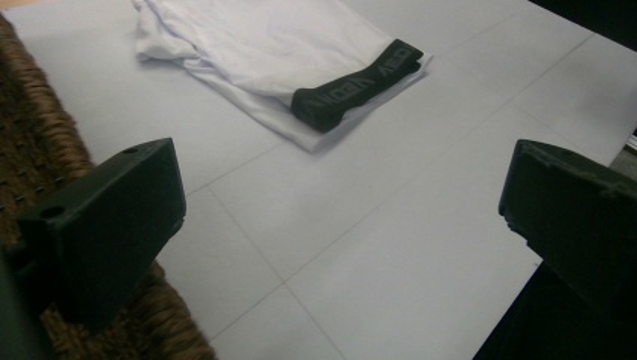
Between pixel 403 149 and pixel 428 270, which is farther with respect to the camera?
pixel 403 149

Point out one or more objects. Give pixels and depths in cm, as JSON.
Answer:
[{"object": "black waistband", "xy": [358, 83], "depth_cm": 29.0}]

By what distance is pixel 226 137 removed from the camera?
10.42 inches

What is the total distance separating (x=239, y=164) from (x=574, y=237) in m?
0.22

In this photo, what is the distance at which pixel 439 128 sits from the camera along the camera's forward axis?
304 millimetres

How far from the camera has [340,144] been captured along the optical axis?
27.5cm

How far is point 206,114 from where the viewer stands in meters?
0.28

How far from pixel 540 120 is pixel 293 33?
27.3 cm

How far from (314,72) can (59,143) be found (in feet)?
0.69

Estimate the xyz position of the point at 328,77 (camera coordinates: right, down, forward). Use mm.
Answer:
(11, -95, 302)

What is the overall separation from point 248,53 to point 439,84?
199 millimetres

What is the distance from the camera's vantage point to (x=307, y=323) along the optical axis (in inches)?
7.50

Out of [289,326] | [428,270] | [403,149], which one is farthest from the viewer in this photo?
[403,149]

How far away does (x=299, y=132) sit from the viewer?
26.9 cm

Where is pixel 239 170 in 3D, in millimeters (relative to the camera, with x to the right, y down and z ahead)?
(-59, -7, 247)

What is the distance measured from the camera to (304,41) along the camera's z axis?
1.133 feet

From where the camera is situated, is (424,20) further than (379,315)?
Yes

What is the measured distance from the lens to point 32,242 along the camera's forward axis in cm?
5.3
